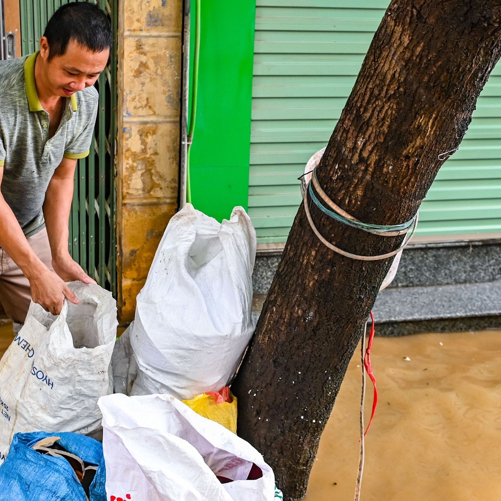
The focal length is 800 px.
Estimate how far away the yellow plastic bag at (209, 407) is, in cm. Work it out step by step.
Opposite edges: (182, 402), (236, 431)
Physical size: about 21.9 cm
Size in pixels = sqrt((236 - 182)^2 + (431 - 402)^2) = 61 px
Depth = focal length * physical size / size in pixels = 800 * 21.9 / 61 = 287.2 cm
